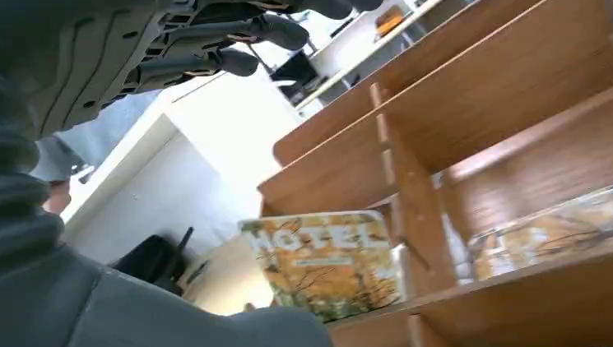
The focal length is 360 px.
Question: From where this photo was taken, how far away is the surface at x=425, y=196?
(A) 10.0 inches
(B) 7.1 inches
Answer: (B) 7.1 inches

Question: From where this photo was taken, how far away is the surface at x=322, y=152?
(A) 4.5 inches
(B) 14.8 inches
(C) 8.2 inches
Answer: (C) 8.2 inches

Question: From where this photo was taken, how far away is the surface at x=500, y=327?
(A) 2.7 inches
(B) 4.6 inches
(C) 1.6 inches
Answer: (B) 4.6 inches

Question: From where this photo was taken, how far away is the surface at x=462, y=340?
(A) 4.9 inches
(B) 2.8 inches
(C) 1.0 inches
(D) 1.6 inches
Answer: (A) 4.9 inches

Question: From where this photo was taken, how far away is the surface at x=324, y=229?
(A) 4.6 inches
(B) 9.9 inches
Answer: (A) 4.6 inches

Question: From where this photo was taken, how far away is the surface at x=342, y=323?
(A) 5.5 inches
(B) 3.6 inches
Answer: (A) 5.5 inches

